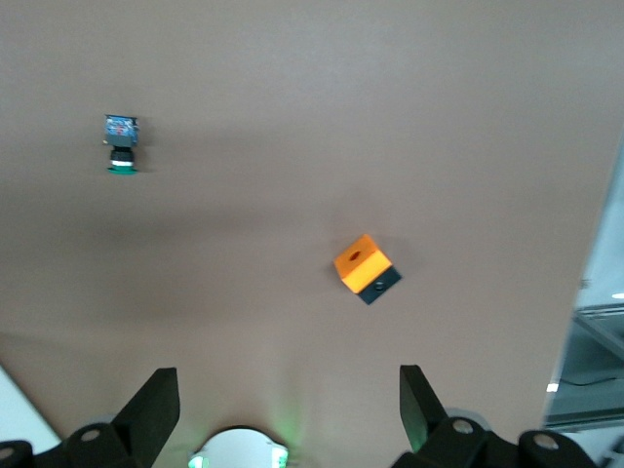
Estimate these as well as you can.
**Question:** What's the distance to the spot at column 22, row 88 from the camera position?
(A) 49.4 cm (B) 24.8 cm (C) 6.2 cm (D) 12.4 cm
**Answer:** A

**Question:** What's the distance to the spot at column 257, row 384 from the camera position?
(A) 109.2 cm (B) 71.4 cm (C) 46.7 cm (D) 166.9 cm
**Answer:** B

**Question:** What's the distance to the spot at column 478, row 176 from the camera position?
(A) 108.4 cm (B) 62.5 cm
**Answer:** B

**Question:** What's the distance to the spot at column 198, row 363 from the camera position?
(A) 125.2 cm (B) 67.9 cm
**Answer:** B

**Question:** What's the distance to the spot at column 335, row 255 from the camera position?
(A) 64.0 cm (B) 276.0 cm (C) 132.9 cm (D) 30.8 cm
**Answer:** A

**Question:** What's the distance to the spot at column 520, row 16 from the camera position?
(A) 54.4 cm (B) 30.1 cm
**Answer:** A

